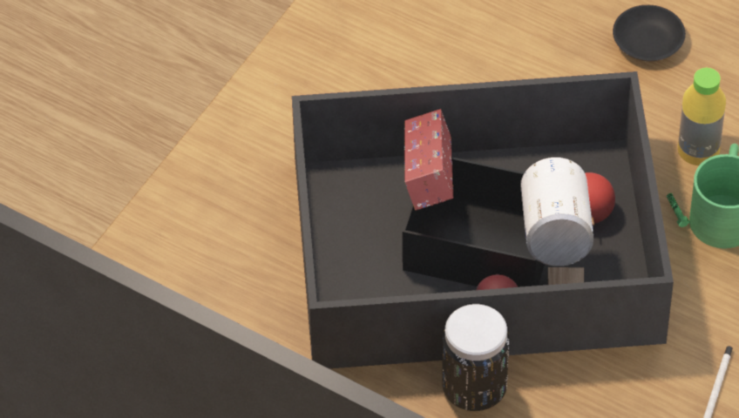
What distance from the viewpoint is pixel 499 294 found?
3.385 m

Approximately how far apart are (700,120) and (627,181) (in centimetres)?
11.8

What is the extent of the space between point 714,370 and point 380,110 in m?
0.489

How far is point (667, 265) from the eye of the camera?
11.174 ft

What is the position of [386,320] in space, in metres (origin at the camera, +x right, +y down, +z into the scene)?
(0.019, 0.122, 3.405)

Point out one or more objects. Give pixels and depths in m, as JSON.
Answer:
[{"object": "can", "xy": [557, 212], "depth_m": 3.387}, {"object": "bottle", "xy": [701, 117], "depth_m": 3.567}]

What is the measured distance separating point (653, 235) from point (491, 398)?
10.33 inches

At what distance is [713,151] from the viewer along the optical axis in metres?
3.624

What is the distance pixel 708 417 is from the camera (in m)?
3.420

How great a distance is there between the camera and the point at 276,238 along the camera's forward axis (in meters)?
3.583

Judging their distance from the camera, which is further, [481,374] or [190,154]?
[190,154]

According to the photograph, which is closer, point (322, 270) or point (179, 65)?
point (322, 270)

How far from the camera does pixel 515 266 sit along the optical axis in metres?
3.482

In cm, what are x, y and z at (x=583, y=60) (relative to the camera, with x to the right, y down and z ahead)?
(25.8, -17.9, 373.7)

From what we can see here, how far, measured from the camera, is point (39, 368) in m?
3.354

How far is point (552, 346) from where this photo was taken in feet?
11.395

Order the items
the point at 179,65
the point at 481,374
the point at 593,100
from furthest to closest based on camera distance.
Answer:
the point at 179,65
the point at 593,100
the point at 481,374

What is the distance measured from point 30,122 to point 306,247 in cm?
155.1
